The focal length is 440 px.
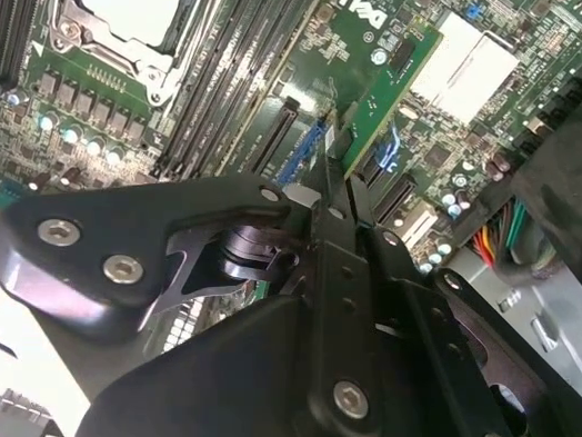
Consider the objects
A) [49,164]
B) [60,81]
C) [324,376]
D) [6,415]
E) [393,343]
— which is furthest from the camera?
[49,164]

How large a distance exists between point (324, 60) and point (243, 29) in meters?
0.04

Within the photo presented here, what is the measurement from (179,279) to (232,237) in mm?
19

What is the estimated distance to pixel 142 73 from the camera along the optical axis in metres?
0.23

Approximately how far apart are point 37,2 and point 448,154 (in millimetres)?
234

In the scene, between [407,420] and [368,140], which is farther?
[368,140]

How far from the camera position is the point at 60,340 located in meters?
0.07

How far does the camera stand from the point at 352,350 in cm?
7.5

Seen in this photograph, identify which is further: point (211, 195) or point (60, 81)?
point (60, 81)

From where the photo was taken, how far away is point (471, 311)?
0.11m

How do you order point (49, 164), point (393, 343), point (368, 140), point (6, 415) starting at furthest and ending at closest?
1. point (49, 164)
2. point (6, 415)
3. point (368, 140)
4. point (393, 343)

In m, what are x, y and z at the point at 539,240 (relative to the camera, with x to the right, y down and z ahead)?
(0.124, 0.011, 0.215)

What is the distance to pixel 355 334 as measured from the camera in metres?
0.08

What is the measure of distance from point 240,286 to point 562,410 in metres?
0.08

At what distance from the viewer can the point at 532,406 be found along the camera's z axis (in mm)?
95

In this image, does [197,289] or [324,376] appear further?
[197,289]

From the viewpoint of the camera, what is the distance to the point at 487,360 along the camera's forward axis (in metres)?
0.11

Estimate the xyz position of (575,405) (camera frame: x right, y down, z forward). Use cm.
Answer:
(6.1, 4.0, 9.3)

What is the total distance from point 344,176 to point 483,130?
12.6 cm

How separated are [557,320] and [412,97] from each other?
13.1 cm

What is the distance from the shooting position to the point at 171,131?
0.25 m

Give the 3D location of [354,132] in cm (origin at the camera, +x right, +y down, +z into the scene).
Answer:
(2.5, -3.4, 17.2)

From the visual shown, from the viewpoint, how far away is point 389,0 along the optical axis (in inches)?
8.31
